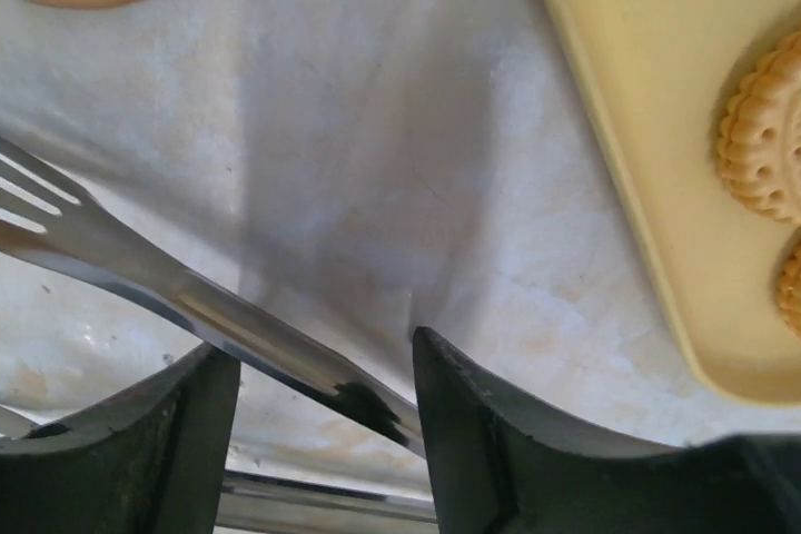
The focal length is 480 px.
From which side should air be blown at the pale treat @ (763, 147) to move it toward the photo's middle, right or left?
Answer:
right
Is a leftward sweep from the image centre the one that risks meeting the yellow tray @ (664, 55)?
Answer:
no
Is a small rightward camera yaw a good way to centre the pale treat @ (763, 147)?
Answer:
yes
